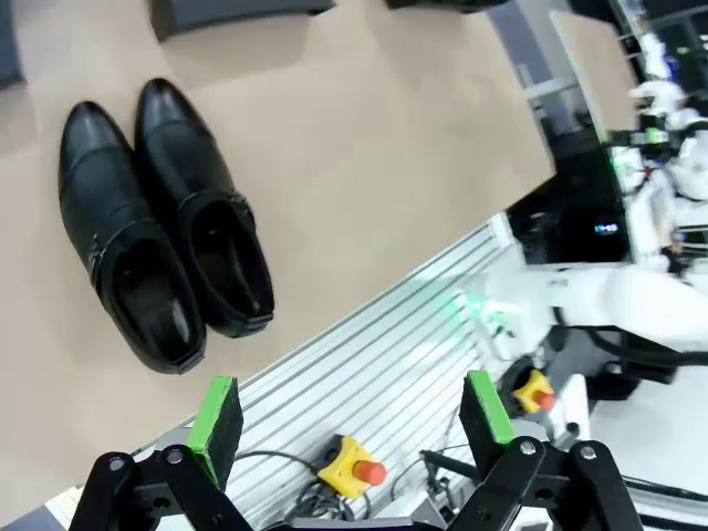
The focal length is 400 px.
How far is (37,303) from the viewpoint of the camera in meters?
0.294

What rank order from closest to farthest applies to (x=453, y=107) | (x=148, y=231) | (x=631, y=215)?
(x=148, y=231), (x=453, y=107), (x=631, y=215)

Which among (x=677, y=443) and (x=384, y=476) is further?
(x=677, y=443)

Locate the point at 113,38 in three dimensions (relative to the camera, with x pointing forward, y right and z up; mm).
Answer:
(333, -265, 258)

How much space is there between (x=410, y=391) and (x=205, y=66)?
619 mm

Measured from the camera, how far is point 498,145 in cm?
68.7

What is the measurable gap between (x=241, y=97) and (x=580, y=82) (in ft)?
4.706

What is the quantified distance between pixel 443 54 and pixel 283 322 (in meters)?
0.530

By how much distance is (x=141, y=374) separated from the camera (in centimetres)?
35.0

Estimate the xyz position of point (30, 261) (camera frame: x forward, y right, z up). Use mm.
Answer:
(292, -305, 9)

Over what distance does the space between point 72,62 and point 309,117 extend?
294 millimetres

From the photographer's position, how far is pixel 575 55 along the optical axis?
1265mm

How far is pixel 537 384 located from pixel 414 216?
0.551 meters

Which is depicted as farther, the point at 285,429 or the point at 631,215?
the point at 631,215

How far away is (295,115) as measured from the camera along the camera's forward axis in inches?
18.14

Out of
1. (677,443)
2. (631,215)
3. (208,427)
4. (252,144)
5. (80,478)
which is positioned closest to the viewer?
(208,427)

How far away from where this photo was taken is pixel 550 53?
272.6 centimetres

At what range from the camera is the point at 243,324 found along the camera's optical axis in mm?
323

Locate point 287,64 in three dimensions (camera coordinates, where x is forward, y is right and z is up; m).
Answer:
(0.456, -0.083, 0.261)

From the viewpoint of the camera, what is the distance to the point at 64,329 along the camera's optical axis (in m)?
0.309

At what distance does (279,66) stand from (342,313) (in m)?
0.317

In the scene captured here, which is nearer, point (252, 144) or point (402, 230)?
point (252, 144)

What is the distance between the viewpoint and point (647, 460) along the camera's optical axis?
6.159 ft
